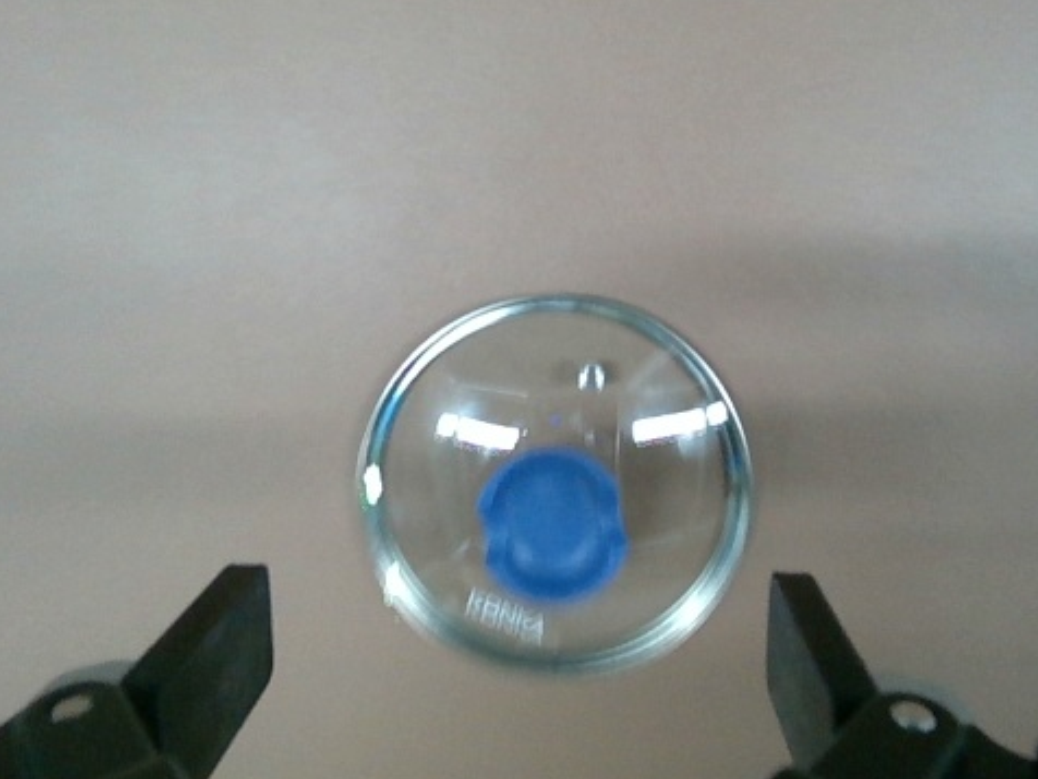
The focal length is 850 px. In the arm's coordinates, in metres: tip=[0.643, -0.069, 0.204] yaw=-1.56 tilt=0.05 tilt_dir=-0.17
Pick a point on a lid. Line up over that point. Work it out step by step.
Lid: pixel (554, 465)
Where the gripper would land: (547, 420)
Offset right in the picture ≈ 0.004 m
Offset up in the picture ≈ -0.008 m
Picture right, in the arm's axes = (cos(yaw), sin(yaw)) = (cos(-1.56), sin(-1.56)) = (0.011, -1.000)
Picture up, in the arm's axes = (-sin(yaw), cos(yaw)) = (1.000, 0.011)
Move = offset right × picture right + offset up × picture up = 0.004 × (0.011, -1.000) + (-0.008) × (1.000, 0.011) = (-0.008, -0.004) m
Goal = tip + move = (0.643, -0.069) + (-0.008, -0.004) = (0.635, -0.073) m
Length of the move = √((-0.008)² + (-0.004)²) = 0.009 m
Lined up to begin with (within 0.02 m)? 0.009 < 0.02, so yes
